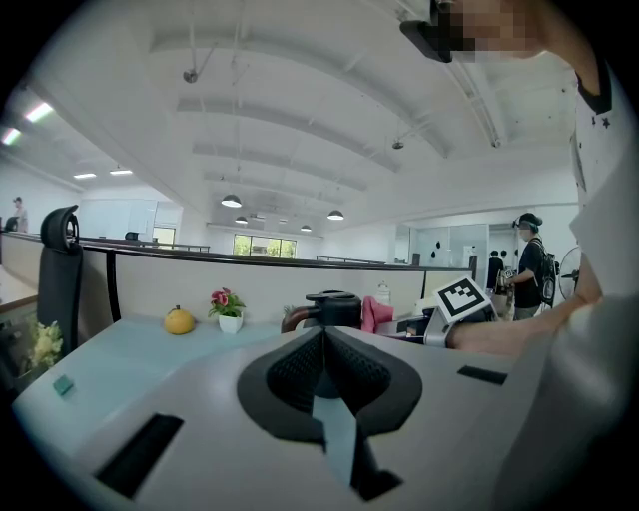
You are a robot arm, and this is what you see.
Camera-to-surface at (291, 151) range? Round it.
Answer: It's 3.42 m away.
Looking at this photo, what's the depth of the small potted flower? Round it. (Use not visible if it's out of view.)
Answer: 0.43 m from the camera.
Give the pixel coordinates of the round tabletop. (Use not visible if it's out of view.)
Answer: not visible
